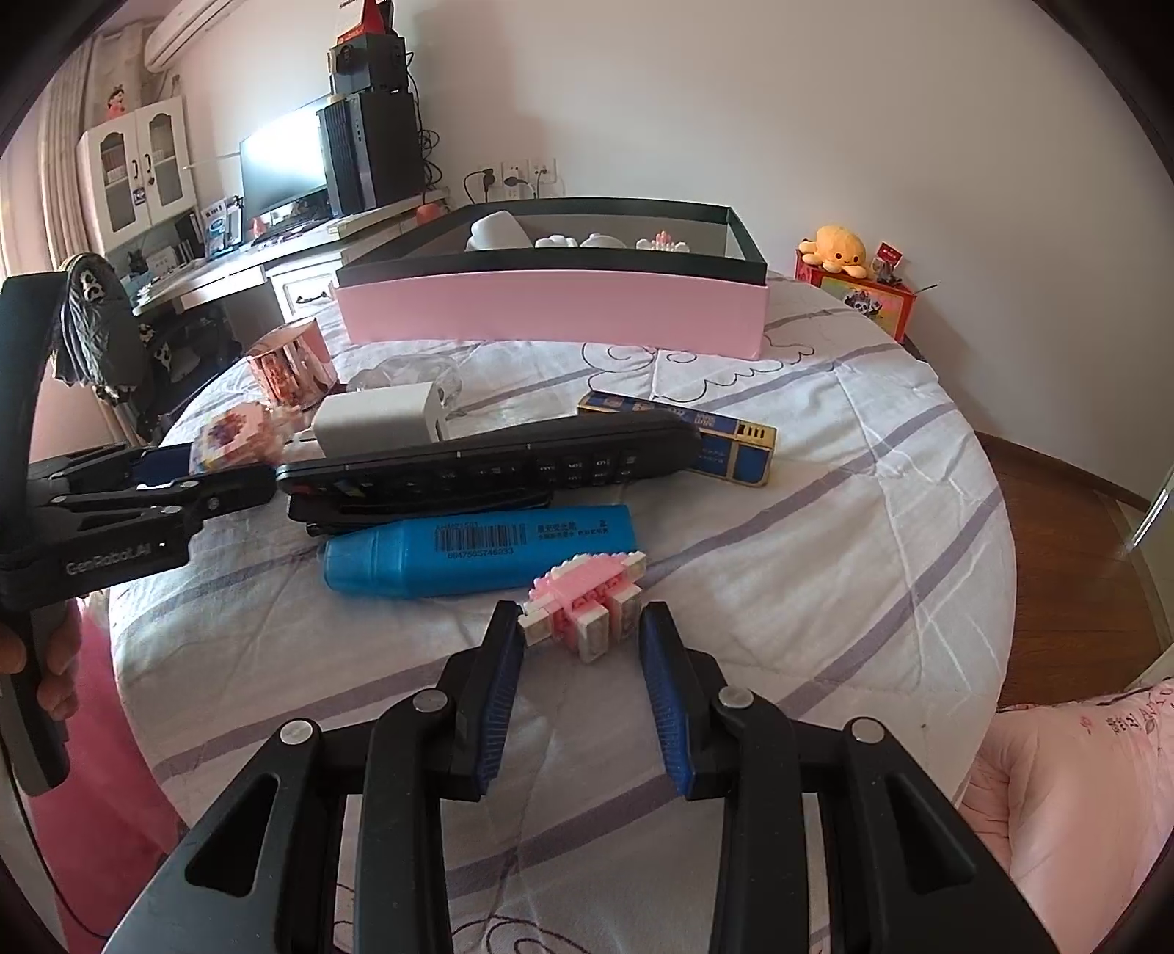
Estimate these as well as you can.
gripper opening for the blue marker (centimetres) ... 2.5
the blue marker z distance from camera (centimetres) ... 13.4
